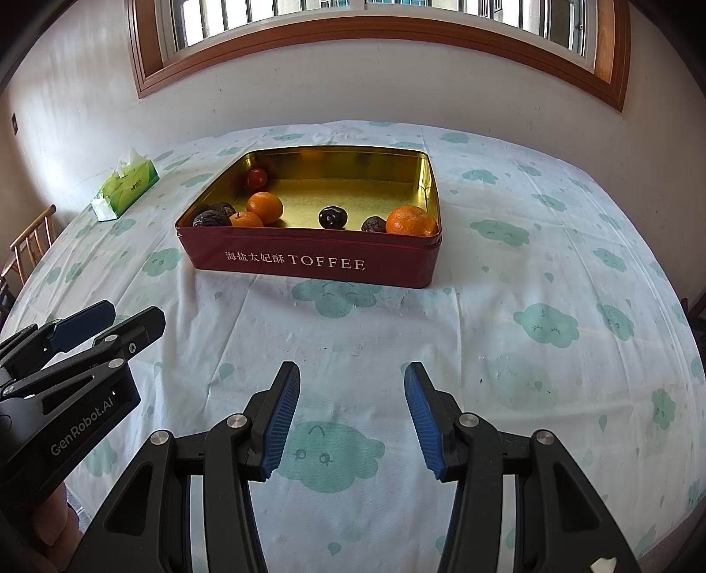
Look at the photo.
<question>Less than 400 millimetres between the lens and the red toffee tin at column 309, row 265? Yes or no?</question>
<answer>Yes</answer>
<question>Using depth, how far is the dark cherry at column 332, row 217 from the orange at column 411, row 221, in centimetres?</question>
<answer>8.3 centimetres</answer>
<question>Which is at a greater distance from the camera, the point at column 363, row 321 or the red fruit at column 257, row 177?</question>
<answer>The red fruit at column 257, row 177</answer>
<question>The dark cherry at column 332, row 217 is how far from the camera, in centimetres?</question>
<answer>24.8 centimetres</answer>
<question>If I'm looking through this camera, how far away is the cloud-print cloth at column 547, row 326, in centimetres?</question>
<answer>18.6 centimetres</answer>
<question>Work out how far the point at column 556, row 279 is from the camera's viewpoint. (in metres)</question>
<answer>0.219 metres</answer>
